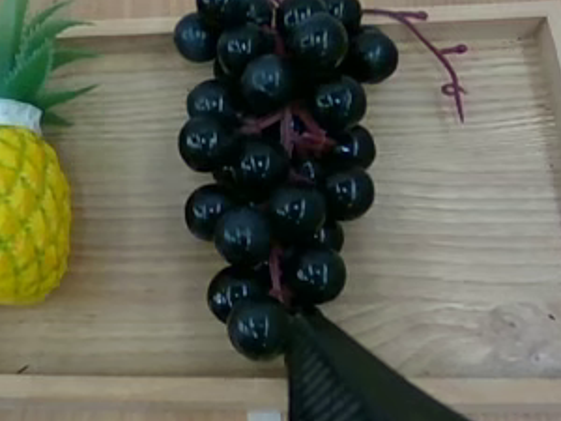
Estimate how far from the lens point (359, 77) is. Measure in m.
0.281 meters.

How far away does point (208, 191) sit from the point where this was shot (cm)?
26.2 centimeters.

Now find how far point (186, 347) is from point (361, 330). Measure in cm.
6.5 centimeters.

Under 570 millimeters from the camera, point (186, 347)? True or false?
True.

